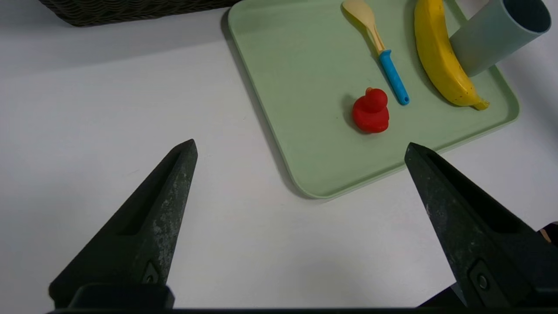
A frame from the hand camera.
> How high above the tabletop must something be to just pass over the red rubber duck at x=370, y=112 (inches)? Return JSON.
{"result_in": 1.7}
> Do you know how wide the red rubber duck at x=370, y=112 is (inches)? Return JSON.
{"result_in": 1.6}
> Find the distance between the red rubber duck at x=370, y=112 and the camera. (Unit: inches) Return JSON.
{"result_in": 13.0}
